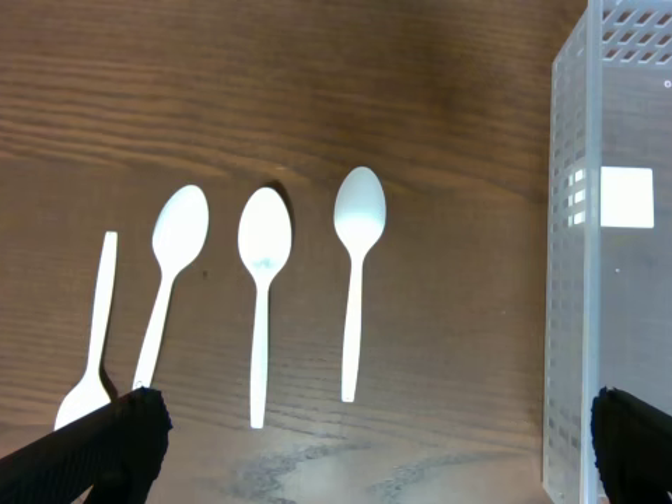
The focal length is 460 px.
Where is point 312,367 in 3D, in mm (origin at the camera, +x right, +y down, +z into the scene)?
(-16, 82, 325)

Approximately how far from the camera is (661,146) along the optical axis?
321 mm

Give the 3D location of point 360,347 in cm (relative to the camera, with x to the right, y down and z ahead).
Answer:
(1.8, 6.8, 32.4)

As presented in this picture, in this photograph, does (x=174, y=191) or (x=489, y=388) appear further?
(x=174, y=191)

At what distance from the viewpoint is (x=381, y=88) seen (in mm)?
342

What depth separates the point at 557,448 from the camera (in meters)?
0.280

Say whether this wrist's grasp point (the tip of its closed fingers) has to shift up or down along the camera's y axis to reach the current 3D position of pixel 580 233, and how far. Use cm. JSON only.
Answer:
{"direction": "up", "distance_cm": 4.5}

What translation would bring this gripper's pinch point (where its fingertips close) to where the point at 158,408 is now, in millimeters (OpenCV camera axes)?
(-44, -1, 4)

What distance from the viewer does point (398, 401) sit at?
319 millimetres

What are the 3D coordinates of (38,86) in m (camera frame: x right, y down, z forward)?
(-0.222, -0.124, 0.358)

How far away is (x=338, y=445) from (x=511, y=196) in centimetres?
21.9

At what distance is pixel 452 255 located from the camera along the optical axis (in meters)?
0.326

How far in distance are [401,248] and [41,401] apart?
0.276 m

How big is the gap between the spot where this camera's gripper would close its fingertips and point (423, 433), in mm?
247

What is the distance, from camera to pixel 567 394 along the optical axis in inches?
10.28

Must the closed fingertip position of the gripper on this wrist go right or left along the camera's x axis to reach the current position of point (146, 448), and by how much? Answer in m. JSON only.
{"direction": "left", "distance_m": 0.044}

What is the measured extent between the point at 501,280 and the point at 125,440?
0.939 feet

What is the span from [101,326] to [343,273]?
17.7 cm

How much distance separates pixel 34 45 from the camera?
361mm

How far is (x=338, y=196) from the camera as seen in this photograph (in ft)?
1.098

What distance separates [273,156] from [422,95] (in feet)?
0.394

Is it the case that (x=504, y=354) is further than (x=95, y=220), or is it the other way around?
(x=95, y=220)

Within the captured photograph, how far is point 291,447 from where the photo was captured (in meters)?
0.321

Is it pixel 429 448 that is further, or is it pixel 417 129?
pixel 417 129

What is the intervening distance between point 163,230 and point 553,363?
0.947 ft
